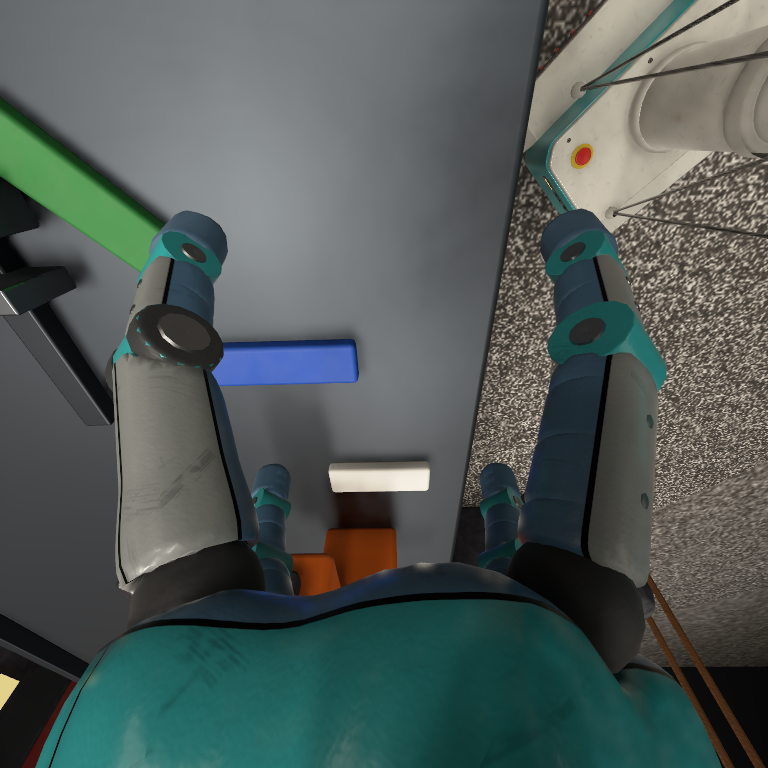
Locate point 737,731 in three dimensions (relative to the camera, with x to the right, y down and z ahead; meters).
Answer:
(1.566, 1.540, 1.483)

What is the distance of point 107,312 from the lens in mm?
315

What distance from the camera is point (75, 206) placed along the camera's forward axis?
0.25 m

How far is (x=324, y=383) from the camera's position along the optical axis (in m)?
0.34

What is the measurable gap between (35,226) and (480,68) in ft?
1.15

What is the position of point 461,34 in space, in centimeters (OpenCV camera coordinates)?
(4.8, -21.5, 20.6)

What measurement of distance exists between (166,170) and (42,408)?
32.8cm

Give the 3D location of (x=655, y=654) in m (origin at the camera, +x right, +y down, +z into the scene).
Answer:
(2.802, 2.792, 3.455)

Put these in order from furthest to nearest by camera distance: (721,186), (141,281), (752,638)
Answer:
1. (752,638)
2. (721,186)
3. (141,281)

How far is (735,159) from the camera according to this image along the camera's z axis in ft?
3.13

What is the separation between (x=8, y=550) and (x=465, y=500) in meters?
1.78

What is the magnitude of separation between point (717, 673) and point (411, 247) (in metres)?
5.91

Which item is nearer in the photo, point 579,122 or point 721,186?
point 579,122

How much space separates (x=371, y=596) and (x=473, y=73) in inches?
11.55

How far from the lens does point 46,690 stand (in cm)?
265.4

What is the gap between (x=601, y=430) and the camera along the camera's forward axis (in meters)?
0.05

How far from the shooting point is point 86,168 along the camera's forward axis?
0.785 ft

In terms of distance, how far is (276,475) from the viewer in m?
0.15

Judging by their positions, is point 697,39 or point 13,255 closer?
point 13,255

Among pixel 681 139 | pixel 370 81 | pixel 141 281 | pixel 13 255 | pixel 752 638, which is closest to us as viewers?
pixel 141 281

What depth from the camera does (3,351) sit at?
340 mm

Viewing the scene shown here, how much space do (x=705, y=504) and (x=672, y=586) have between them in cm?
109.8

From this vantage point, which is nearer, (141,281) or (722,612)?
(141,281)
